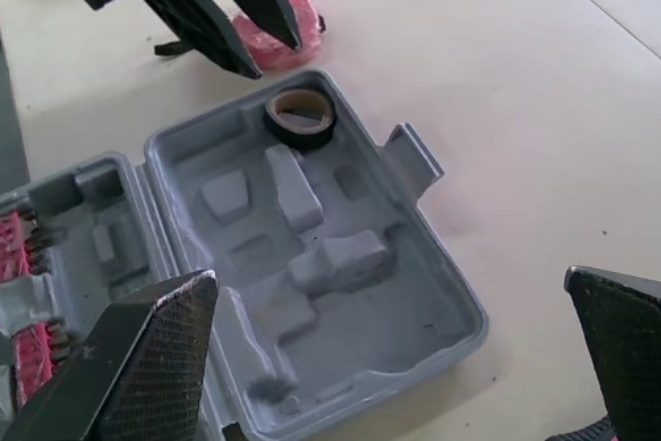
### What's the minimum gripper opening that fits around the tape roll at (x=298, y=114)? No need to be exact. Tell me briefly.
Roughly 42 mm.

